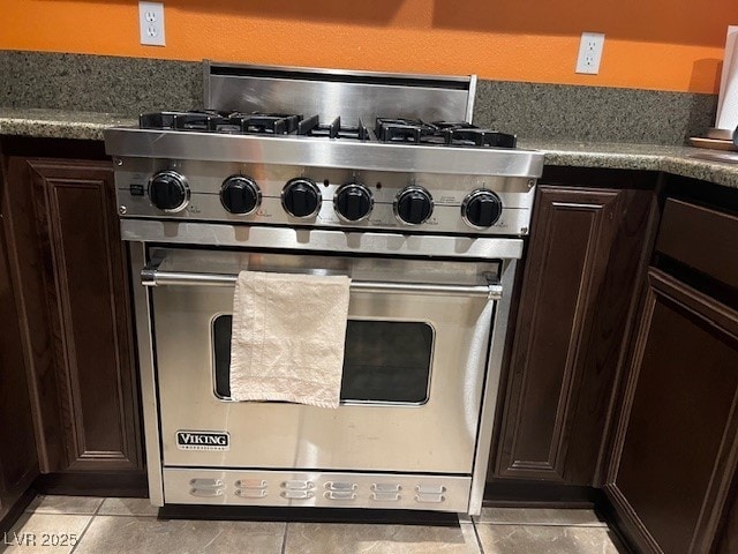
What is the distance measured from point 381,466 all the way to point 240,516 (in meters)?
0.39

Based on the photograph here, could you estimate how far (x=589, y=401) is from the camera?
127 centimetres

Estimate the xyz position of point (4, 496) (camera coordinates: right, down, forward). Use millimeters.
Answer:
(-770, 463, 1159)

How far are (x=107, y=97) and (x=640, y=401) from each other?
1508mm

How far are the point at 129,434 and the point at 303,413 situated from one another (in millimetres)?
420

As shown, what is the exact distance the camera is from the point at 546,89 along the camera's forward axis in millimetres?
1504

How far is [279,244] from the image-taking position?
1063mm

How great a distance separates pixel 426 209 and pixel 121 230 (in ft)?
1.91

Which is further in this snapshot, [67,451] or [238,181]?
[67,451]

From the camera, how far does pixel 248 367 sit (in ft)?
3.61

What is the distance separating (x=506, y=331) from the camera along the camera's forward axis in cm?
121

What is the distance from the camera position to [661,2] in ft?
4.85

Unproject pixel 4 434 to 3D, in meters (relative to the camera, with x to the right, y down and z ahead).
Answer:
(-0.76, 0.33, 1.15)

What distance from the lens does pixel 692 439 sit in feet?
3.30

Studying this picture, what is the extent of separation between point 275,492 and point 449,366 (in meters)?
0.50

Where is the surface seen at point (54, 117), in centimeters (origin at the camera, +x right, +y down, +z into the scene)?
(-68, -34, 118)

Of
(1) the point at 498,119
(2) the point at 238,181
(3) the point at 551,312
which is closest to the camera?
(2) the point at 238,181

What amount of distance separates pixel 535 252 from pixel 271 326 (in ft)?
1.86

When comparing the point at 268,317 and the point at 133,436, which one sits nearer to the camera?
the point at 268,317

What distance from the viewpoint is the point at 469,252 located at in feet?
3.57

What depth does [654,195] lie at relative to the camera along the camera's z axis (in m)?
1.15

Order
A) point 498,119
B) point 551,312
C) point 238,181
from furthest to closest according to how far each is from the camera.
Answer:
1. point 498,119
2. point 551,312
3. point 238,181

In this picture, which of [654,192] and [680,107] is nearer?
[654,192]
